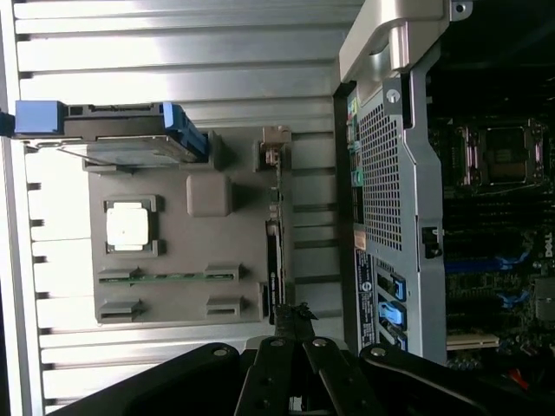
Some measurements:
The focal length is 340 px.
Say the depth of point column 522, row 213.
36.2 cm
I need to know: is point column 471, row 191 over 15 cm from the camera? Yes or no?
yes
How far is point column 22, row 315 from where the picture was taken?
37.3 cm
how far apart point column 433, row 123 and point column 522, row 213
13.7 cm
